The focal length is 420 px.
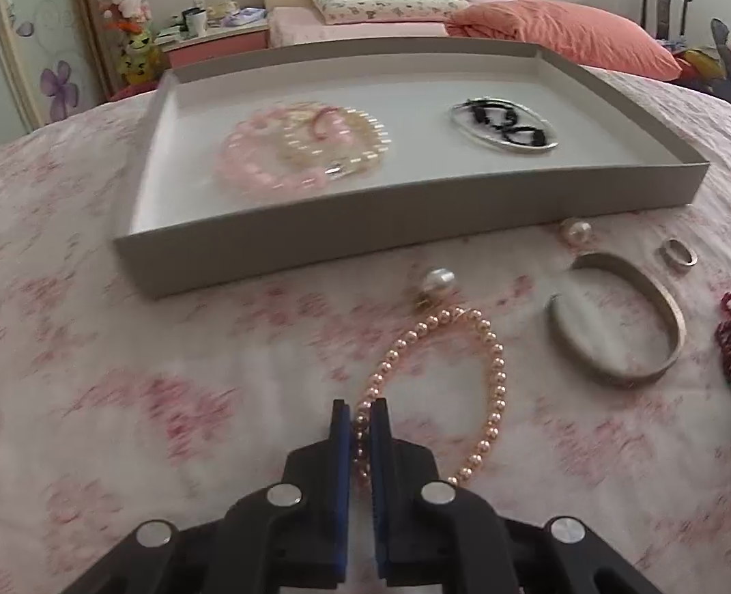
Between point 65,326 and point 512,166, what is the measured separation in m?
0.246

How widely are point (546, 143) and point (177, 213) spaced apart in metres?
0.221

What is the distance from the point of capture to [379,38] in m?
0.291

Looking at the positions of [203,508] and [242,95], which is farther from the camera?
[242,95]

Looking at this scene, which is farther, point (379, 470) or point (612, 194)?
point (612, 194)

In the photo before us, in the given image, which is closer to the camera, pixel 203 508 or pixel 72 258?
pixel 203 508

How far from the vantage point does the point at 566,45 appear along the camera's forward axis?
37.51 inches

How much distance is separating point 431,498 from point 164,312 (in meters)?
0.131

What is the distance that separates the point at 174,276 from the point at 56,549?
0.114 meters

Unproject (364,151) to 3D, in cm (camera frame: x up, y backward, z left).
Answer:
(7.8, -21.5, 0.0)

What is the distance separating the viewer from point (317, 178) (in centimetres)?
19.5

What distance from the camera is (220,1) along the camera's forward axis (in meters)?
1.567

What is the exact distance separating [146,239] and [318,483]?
108mm

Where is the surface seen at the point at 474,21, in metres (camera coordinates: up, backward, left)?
(0.947, -1.181, -0.374)

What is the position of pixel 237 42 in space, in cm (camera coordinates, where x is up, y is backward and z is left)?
(111.3, -152.5, 54.8)

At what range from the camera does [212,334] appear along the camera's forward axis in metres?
0.150

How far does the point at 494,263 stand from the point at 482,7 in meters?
1.384

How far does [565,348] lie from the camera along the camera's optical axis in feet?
0.480

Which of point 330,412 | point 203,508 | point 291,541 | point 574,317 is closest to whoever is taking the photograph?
point 291,541

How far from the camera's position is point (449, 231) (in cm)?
17.7

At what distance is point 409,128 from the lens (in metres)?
0.250

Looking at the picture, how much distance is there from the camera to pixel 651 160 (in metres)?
0.239

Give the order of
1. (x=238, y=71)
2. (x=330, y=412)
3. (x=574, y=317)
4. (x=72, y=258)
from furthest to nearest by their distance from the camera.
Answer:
(x=238, y=71) > (x=72, y=258) > (x=574, y=317) > (x=330, y=412)
